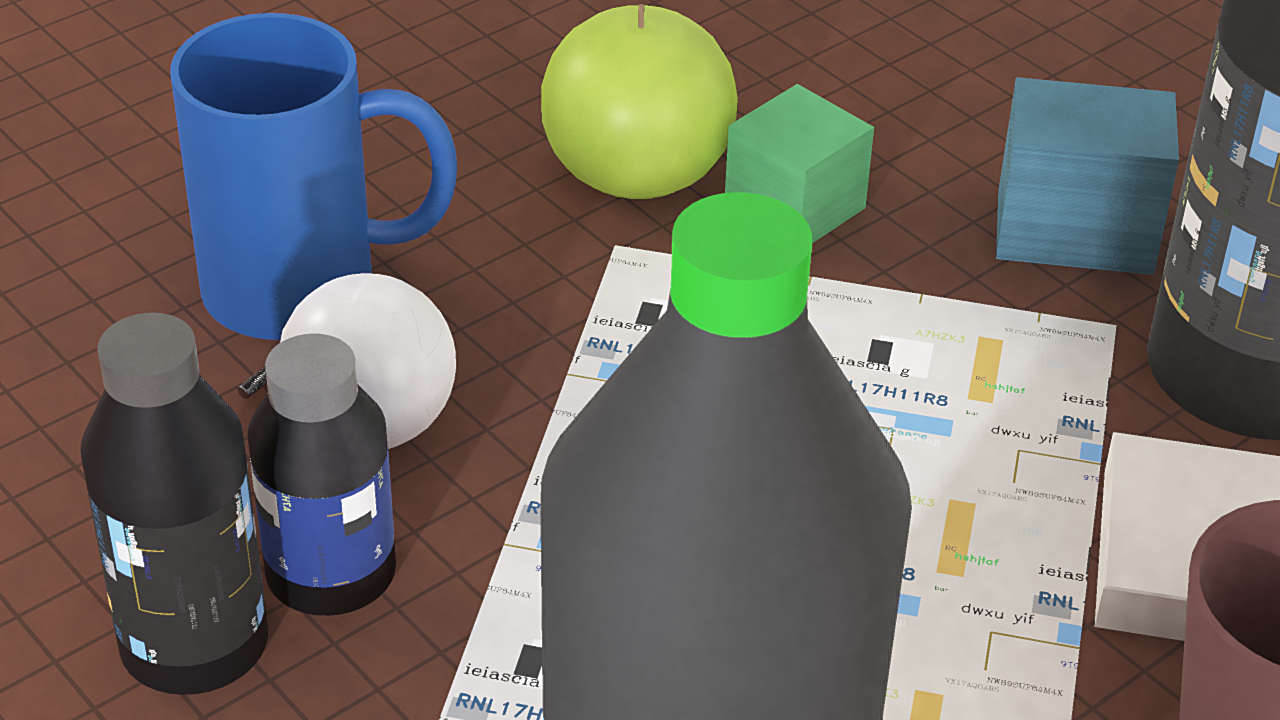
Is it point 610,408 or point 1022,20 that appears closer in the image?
point 610,408

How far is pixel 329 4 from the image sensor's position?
1.121 m

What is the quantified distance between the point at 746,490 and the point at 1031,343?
1.494 feet

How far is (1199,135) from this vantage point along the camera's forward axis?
0.867 m

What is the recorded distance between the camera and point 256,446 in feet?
2.611

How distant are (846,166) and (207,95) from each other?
0.264 m

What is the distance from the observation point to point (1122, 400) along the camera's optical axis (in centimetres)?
92.7

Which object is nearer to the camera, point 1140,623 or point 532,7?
point 1140,623

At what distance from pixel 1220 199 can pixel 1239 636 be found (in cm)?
16.8

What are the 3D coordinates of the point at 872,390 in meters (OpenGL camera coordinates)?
(0.092, -0.012, -0.928)

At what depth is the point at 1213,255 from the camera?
874 mm

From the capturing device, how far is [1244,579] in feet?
2.536

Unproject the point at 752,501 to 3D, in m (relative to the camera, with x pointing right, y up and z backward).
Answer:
(0.025, -0.031, -0.518)

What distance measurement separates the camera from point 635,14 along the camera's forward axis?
98.5 centimetres

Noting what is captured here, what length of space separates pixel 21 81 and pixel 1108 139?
19.15 inches

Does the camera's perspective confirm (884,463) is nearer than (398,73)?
Yes

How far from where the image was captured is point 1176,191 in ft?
3.369
